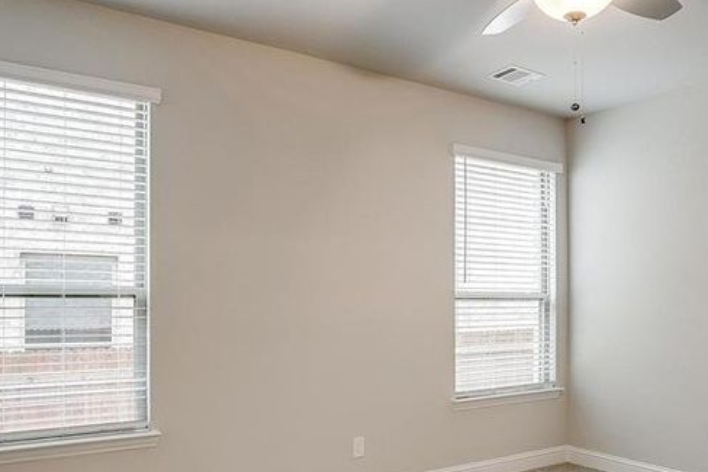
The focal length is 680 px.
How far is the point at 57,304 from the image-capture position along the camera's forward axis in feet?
11.0

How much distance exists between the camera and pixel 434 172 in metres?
4.71

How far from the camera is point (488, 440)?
15.6 feet

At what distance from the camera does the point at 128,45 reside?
3.66 metres

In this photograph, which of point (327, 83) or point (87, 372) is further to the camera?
point (327, 83)

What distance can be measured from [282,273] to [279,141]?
77 cm

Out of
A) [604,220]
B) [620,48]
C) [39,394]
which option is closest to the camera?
[39,394]

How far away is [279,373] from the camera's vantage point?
3923mm

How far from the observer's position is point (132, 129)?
365 centimetres

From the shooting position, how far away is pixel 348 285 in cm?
426

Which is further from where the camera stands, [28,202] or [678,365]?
[678,365]

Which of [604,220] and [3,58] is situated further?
[604,220]

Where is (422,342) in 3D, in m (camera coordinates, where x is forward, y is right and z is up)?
(4.53, 0.47, -0.72)

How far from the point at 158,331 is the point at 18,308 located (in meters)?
0.66

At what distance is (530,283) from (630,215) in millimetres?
887

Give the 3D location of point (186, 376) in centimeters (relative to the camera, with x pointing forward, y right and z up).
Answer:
(362, -89, -76)

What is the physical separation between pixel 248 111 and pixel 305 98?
39cm

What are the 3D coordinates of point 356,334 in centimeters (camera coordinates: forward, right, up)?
(425, 2, -63)

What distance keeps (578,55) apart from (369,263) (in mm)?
1775

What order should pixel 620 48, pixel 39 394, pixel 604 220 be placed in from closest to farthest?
pixel 39 394, pixel 620 48, pixel 604 220

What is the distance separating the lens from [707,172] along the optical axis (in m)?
4.41

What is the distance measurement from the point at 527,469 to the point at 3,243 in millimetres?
3749

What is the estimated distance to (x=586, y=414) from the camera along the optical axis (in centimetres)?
506
